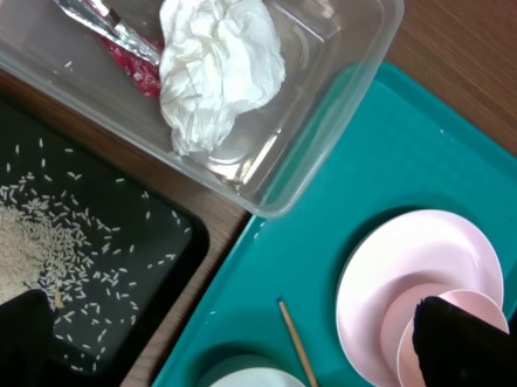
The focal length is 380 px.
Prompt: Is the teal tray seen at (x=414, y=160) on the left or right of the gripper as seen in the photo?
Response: right

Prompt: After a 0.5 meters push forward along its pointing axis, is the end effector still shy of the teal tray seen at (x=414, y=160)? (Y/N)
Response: N

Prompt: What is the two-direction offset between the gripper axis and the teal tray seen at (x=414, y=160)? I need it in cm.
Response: right by 18.2 centimeters, down by 8.2 centimeters

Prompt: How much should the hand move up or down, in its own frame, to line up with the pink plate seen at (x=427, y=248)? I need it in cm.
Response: down by 16.2 centimeters

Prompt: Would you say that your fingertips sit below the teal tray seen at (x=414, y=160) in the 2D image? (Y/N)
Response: Y

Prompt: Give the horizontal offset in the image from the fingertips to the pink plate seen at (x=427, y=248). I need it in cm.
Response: right by 19.6 centimeters

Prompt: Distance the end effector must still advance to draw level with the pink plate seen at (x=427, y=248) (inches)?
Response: approximately 9.6 inches

